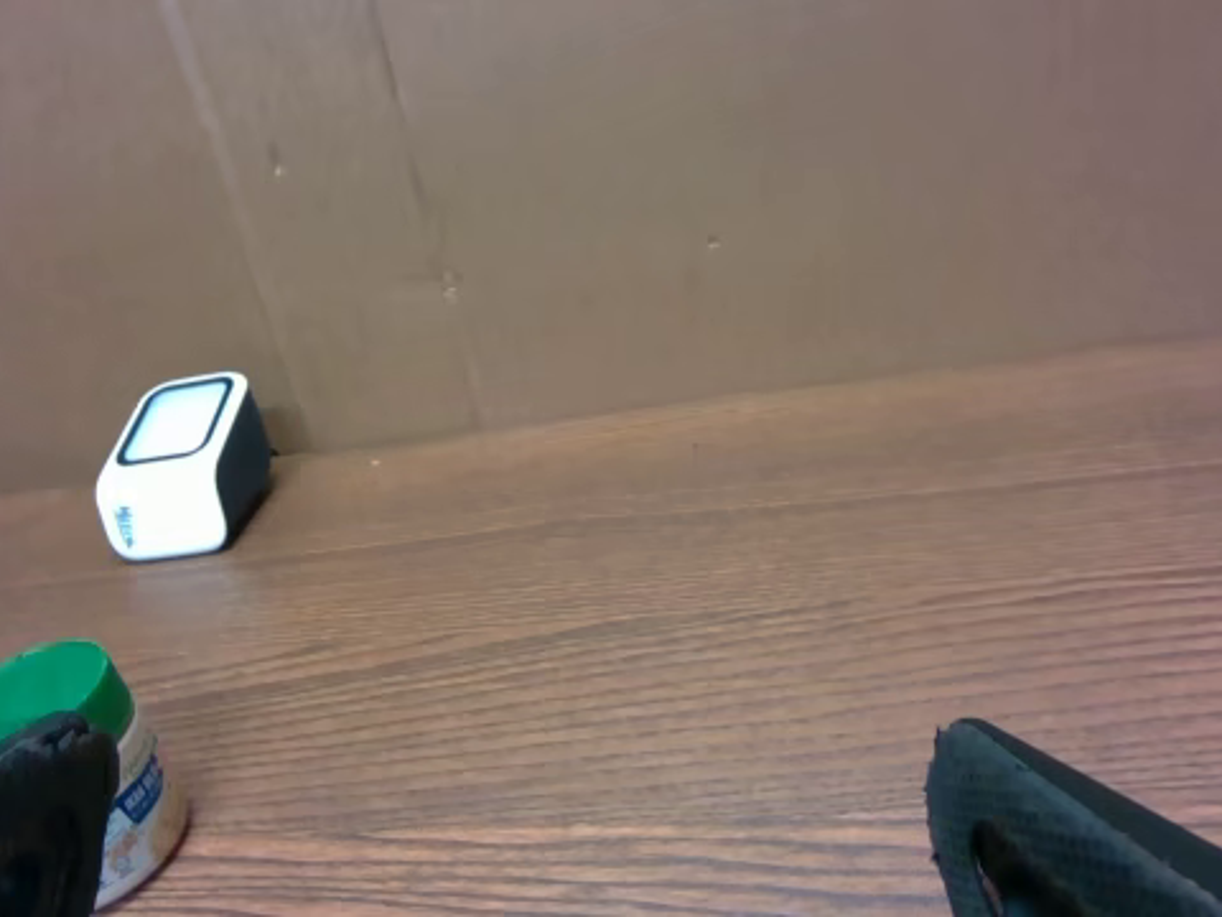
The white barcode scanner doesn't move, so does the jar have to travel farther from the camera or closer to the camera to get to it? -> Farther.
Say right or left: which way should the white barcode scanner move to be centred horizontally in this photo? -> Right.
Does the white barcode scanner measure wider than 6 centimeters? Reply YES or NO. -> YES.
In the image, does the jar appear up or down from the white barcode scanner? -> Down.
